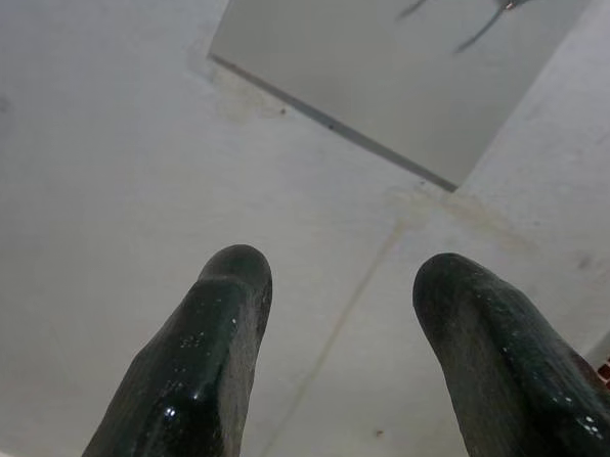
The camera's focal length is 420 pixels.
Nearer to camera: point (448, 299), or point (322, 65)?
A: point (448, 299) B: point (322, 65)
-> A
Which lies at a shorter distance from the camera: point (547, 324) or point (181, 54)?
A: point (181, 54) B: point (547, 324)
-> B
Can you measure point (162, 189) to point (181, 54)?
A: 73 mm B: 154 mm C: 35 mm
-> B
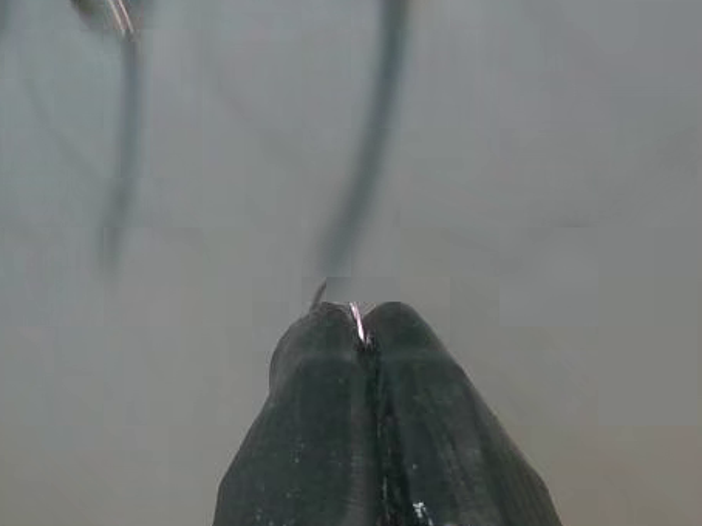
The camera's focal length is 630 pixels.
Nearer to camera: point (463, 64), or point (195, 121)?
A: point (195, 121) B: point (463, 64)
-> B
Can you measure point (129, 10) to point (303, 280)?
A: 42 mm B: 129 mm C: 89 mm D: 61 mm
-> D
